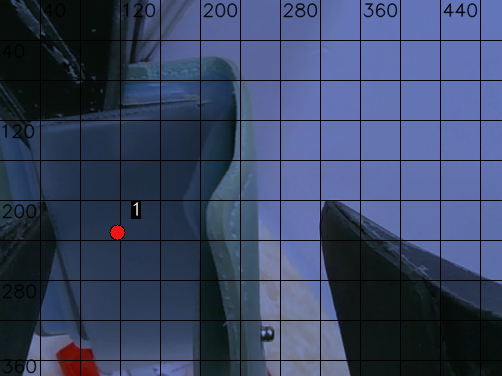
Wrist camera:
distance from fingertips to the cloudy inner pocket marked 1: 2 cm
